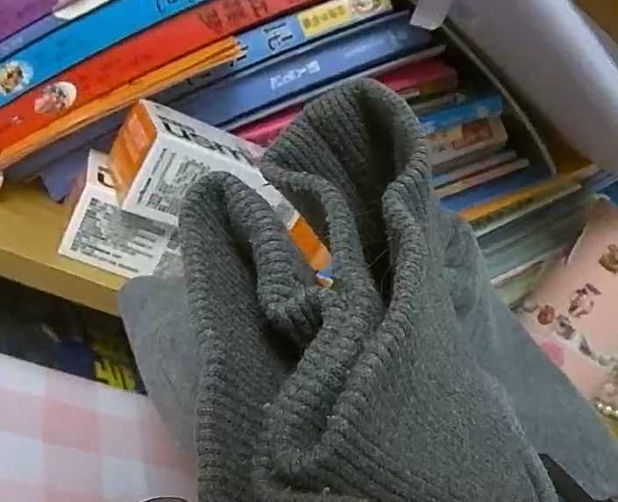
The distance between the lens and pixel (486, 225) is 443 millimetres.
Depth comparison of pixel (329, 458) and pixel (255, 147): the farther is pixel (255, 147).
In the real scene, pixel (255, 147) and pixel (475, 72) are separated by 143 millimetres, point to point.
